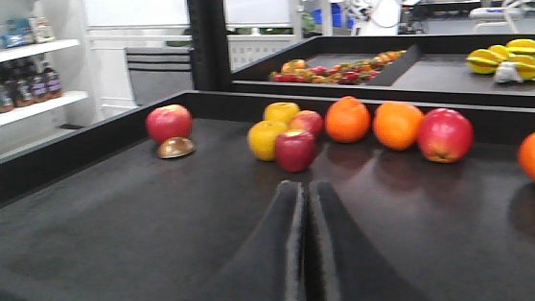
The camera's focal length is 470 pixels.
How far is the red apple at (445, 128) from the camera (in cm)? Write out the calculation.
True size ≈ 8.7 cm
Edges: (445, 108), (445, 162)
Size in the image = 162 - 108 = 54 px
Distance = focal length * true size / size in the image = 470 * 8.7 / 54 = 75.7 cm
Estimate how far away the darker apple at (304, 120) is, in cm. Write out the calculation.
True size ≈ 6.0 cm
Edges: (293, 117), (323, 127)
Size in the image = sqrt((323 - 293)^2 + (127 - 117)^2) = 32 px
Distance = focal length * true size / size in the image = 470 * 6.0 / 32 = 88.1 cm
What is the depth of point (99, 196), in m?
0.85
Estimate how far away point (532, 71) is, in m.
1.31
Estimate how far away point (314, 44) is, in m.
1.80
